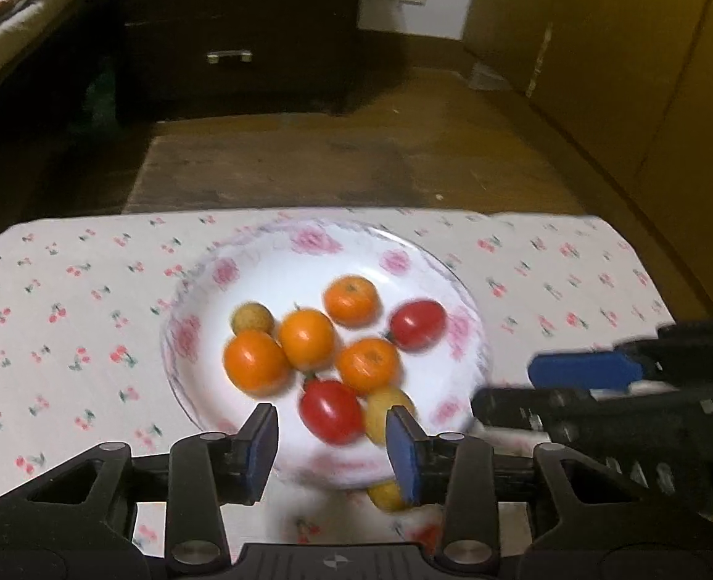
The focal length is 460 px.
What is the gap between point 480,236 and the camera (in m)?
0.37

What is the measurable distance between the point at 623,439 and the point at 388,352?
6.26 inches

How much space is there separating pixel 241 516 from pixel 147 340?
0.13 m

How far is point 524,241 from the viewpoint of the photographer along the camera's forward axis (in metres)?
0.38

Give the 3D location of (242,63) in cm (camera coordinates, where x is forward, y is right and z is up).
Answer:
(92.0, -24.8, 50.6)

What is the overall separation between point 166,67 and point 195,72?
0.222ft

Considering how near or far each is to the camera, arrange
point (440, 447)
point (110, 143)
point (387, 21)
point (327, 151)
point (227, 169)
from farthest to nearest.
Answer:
1. point (387, 21)
2. point (110, 143)
3. point (327, 151)
4. point (227, 169)
5. point (440, 447)

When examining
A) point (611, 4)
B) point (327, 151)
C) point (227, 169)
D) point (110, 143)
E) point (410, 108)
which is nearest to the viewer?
point (227, 169)

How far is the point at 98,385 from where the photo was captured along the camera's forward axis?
24.6 centimetres

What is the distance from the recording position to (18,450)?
0.20 meters

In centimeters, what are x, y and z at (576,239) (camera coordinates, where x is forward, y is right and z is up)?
(39.6, 20.6, 4.9)

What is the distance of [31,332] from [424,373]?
0.27 metres

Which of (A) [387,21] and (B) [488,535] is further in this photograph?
(A) [387,21]

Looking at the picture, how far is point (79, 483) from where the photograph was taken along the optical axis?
77 mm

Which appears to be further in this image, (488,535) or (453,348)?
(453,348)

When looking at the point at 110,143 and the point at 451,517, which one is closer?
the point at 451,517

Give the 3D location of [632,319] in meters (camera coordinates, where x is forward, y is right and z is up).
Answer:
(0.342, 0.235, -0.022)

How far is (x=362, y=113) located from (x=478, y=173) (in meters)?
0.34

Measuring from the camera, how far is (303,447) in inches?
9.15

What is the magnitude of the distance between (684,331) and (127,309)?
32.5cm

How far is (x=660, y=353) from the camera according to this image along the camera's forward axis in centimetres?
16.2

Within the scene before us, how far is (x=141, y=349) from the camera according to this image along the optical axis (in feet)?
0.88

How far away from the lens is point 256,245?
12.12 inches
